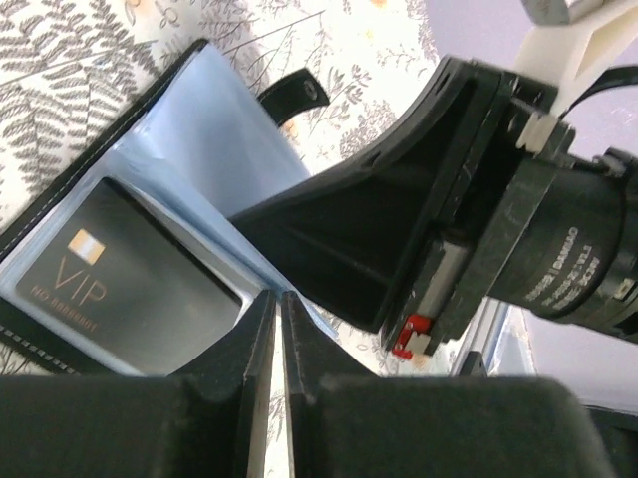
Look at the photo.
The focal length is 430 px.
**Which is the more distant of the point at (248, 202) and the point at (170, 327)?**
the point at (248, 202)

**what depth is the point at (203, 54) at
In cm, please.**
about 19.8 centimetres

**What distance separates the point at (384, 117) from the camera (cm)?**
about 35.4 centimetres

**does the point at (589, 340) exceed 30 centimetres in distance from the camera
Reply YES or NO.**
YES

